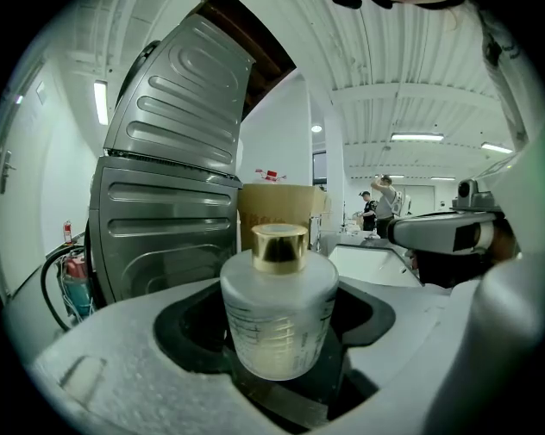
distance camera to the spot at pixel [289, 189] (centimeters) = 55.9
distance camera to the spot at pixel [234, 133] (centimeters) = 42.4
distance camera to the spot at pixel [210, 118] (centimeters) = 33.5
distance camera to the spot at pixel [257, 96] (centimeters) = 108.8
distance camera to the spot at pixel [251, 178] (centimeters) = 128.4
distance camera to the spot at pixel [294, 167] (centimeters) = 103.6
